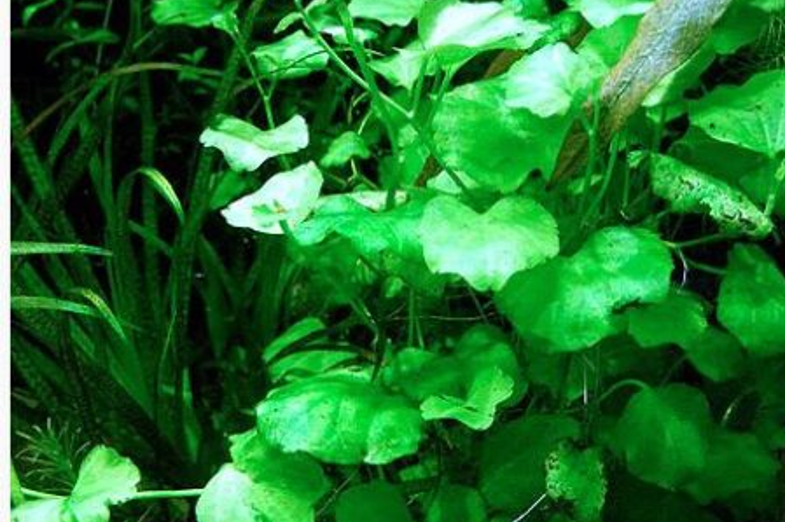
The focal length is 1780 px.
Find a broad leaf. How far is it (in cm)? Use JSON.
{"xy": [682, 21], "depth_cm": 39.2}
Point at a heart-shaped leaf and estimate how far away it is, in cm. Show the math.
Position in the image: (486, 240)
Edges: (422, 240), (556, 238)
Apparent span = √((556 - 422)² + (240 - 238)²) = 134 px
Physical span ≈ 2.9 cm
Depth = focal length × physical span / apparent span = 1780 × 2.9 / 134 = 38.5 cm
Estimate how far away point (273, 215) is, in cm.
40.2
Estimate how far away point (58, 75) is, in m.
0.621
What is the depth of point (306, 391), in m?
0.402
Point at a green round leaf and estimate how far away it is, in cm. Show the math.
Position in the image: (588, 288)
Edges: (513, 323), (666, 250)
Apparent span = √((666 - 513)² + (323 - 250)²) = 170 px
Physical span ≈ 3.7 cm
Depth = focal length × physical span / apparent span = 1780 × 3.7 / 170 = 38.7 cm
